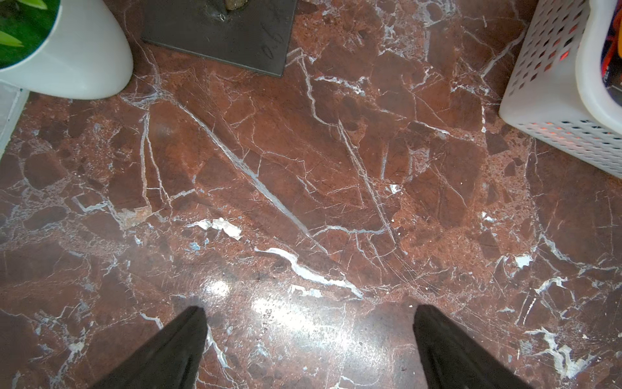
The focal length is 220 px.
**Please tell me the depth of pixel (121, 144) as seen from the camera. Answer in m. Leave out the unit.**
0.218

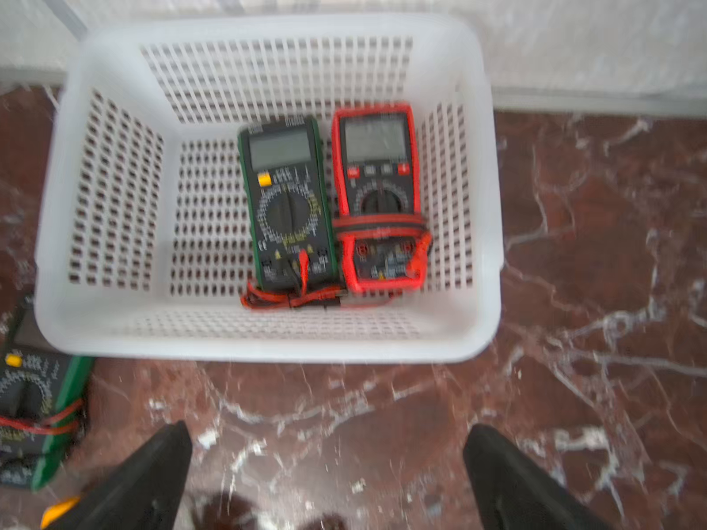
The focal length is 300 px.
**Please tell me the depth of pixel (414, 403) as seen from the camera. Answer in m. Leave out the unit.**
0.312

